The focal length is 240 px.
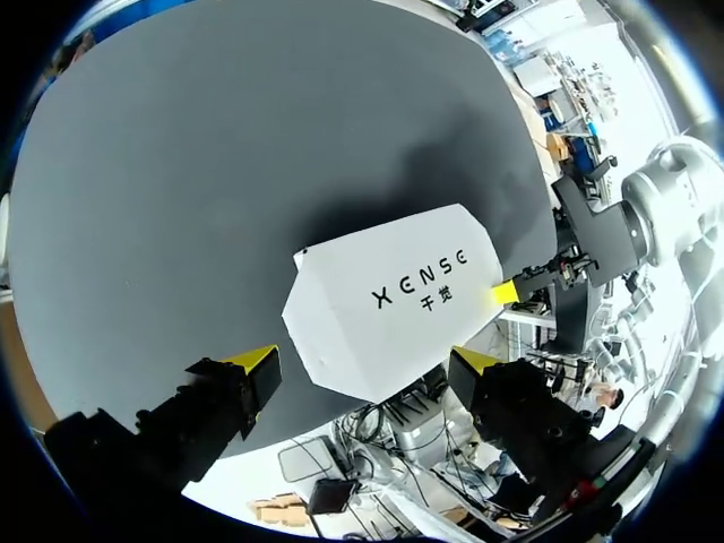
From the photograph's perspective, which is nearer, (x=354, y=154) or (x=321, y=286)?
(x=321, y=286)

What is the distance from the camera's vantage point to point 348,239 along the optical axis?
20.0 centimetres

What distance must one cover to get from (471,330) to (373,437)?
42.16 inches

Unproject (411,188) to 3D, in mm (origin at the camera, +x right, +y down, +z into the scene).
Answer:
(58, -96, 282)

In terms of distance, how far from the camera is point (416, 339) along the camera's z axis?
0.194m

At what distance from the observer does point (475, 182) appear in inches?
13.39

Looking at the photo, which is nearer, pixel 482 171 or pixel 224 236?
pixel 224 236

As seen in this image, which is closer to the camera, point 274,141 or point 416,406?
point 274,141

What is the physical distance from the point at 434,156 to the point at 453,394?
1605mm

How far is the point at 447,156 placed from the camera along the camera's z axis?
0.313 metres

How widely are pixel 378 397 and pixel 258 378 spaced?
4.71 inches

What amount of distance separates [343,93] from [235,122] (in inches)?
5.39

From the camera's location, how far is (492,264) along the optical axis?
259 millimetres

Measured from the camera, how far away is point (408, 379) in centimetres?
18.1

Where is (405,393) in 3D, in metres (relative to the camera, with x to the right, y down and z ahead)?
(0.206, 0.636, 1.061)

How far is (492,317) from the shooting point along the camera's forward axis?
0.236 meters

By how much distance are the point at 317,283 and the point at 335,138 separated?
16.6 cm

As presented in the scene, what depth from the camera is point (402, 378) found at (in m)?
0.179

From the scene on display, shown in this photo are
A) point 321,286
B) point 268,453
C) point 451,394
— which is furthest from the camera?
point 451,394

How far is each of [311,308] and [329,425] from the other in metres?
0.997

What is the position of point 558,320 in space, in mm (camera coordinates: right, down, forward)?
(1082, 307, 983)

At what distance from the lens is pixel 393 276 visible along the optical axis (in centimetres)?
20.2

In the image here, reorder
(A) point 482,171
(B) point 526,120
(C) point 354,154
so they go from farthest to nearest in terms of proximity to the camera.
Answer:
(B) point 526,120, (A) point 482,171, (C) point 354,154
